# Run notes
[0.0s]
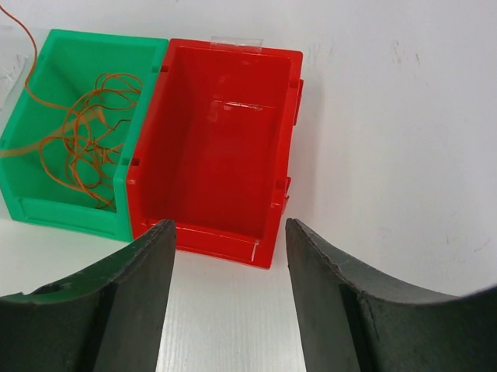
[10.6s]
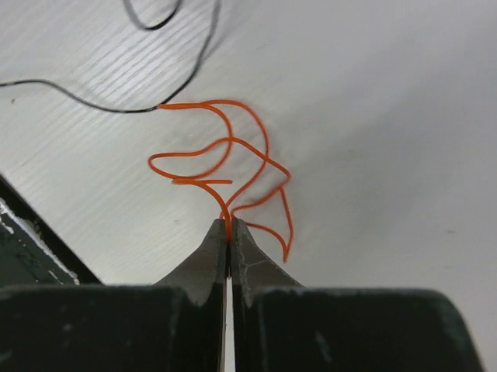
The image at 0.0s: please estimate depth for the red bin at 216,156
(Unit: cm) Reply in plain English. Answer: Roughly 34.2 cm.
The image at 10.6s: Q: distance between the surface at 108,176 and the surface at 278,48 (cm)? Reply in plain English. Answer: About 10.5 cm.
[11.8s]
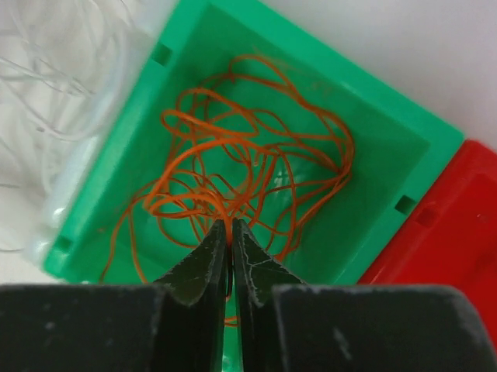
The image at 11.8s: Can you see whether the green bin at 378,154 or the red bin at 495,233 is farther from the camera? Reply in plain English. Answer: The red bin is more distant.
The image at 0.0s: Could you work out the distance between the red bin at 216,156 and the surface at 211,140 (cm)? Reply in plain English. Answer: approx 1.8 cm
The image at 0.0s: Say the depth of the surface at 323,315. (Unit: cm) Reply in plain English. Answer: Around 9.0 cm.
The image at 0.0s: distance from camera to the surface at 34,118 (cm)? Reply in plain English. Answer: About 29.2 cm from the camera.
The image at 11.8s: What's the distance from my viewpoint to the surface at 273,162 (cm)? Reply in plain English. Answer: 20.1 cm or so.
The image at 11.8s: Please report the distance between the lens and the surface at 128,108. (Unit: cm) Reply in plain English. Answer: It's roughly 12.7 cm from the lens.
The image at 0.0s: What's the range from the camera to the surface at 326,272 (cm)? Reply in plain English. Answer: 8.7 cm, roughly.
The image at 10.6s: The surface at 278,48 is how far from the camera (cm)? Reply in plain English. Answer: Somewhere near 15.5 cm.
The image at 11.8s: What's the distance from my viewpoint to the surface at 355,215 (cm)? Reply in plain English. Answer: Maybe 16.0 cm.
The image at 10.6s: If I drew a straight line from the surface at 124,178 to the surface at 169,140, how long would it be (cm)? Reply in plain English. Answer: roughly 3.1 cm
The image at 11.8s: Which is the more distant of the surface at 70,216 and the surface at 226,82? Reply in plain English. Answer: The surface at 226,82 is further.
